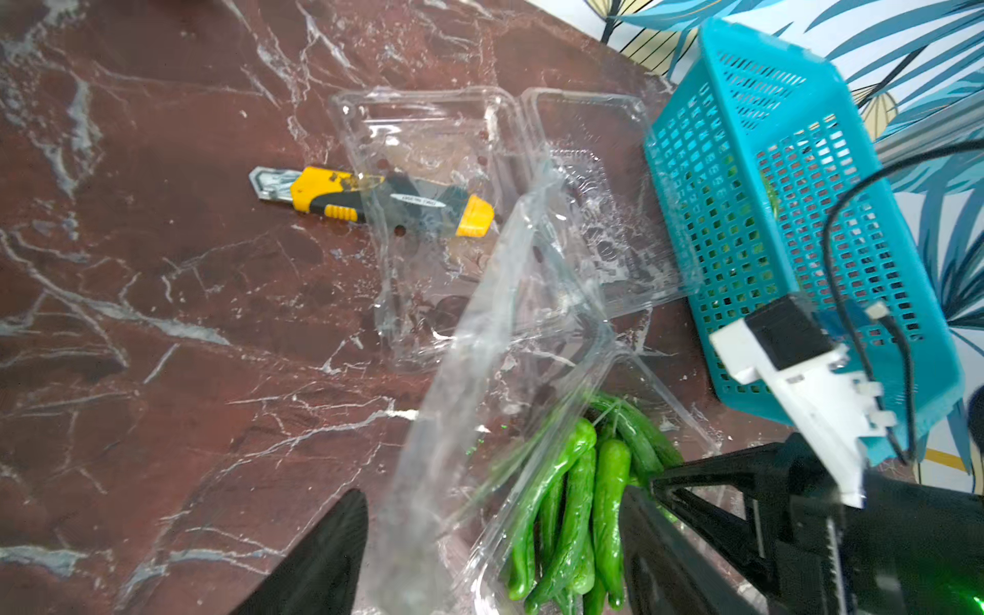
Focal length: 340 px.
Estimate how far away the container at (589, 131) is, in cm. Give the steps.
True size ≈ 22.4 cm
Opposite edges: (577, 92), (648, 307)
Size in the image = sqrt((648 - 577)^2 + (307 - 92)^2) = 226 px
Distance = focal length * true size / size in the image = 340 * 22.4 / 226 = 33.7 cm
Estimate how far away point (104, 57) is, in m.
0.203
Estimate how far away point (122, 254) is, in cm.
18.5
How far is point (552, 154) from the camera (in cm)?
33.0
